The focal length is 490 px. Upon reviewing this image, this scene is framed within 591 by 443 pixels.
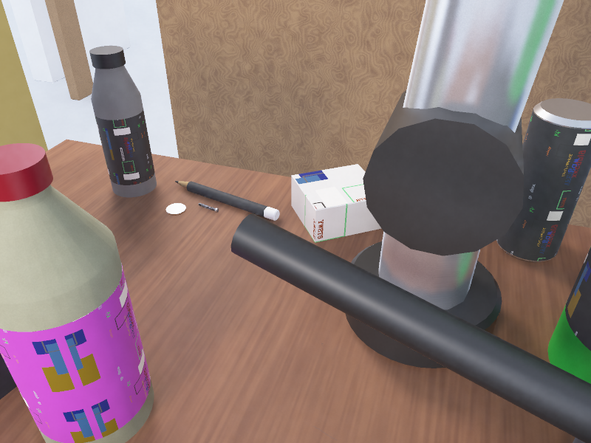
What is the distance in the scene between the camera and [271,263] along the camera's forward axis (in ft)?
0.75

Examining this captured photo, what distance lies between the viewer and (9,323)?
22.5cm

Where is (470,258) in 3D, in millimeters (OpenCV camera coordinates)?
(114, 24, 321)

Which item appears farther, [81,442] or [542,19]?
[81,442]

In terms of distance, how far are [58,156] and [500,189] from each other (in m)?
0.52

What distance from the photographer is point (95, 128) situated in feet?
7.97

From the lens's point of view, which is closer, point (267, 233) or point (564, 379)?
point (564, 379)

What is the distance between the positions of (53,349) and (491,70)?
25.2cm

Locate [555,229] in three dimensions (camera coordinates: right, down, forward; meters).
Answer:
(0.217, 0.007, 0.414)

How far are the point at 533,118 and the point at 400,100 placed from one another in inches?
5.21

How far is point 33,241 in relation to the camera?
0.717ft

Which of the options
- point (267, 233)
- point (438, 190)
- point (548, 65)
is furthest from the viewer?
point (548, 65)

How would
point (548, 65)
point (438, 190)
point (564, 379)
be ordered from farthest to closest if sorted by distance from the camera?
point (548, 65)
point (438, 190)
point (564, 379)

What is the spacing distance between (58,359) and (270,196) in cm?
31.5

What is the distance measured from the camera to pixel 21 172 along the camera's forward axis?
20.7 cm

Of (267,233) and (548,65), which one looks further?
(548,65)

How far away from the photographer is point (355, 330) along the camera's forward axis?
1.187 ft

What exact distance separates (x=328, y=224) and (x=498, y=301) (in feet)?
0.53

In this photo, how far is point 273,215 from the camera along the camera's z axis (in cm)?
48.3

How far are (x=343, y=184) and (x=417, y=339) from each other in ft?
0.92

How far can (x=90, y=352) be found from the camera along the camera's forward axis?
0.25m

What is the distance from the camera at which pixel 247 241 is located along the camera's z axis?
231 millimetres

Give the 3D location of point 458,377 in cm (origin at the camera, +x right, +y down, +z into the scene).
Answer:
(11.1, 10.6, 33.7)
